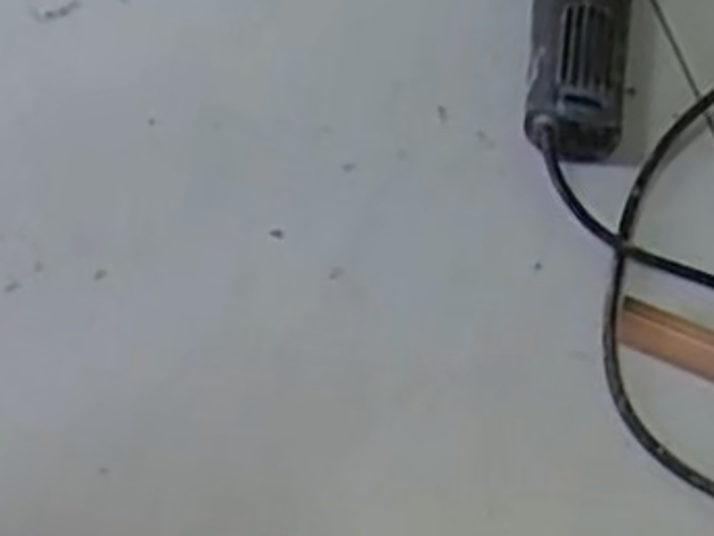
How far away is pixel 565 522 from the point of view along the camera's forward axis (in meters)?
0.592

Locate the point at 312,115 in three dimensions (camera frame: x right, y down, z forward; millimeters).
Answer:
(-25, -86, 730)

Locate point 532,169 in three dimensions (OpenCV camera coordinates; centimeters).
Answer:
(9.6, -5.3, 69.3)

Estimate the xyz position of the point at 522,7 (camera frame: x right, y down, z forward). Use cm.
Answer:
(9.7, -15.2, 74.9)

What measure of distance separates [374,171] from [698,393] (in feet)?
0.703

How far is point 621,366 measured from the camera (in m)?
0.639

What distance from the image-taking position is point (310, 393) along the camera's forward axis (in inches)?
25.12

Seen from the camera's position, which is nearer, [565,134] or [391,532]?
[391,532]

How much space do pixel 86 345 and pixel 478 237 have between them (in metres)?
0.210

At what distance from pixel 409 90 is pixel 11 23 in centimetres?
23.5

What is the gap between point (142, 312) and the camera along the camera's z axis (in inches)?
25.99

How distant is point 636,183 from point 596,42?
79 millimetres

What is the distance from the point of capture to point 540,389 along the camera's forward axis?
632 mm

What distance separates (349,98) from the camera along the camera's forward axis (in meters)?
0.736

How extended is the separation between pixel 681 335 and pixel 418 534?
0.555 ft

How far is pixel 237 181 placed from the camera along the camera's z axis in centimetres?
70.5

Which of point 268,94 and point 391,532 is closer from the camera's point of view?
point 391,532

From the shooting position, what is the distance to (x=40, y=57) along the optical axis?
2.466 ft

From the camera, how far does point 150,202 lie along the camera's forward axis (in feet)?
2.275

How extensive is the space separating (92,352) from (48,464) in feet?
0.207
